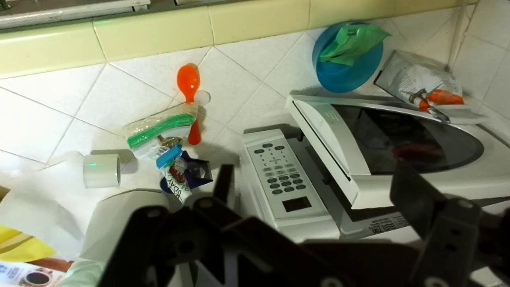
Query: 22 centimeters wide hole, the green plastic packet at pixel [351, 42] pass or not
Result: yes
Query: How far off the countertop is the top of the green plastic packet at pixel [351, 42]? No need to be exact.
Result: Its top is 4 centimeters up.
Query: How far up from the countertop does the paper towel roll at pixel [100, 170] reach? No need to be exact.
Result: Its top is 6 centimeters up.
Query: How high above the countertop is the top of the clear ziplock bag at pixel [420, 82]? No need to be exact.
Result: Its top is 11 centimeters up.
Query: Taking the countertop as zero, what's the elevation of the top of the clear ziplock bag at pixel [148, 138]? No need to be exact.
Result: Its top is 7 centimeters up.
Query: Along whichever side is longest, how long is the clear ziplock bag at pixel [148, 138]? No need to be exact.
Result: 11 centimeters, roughly.
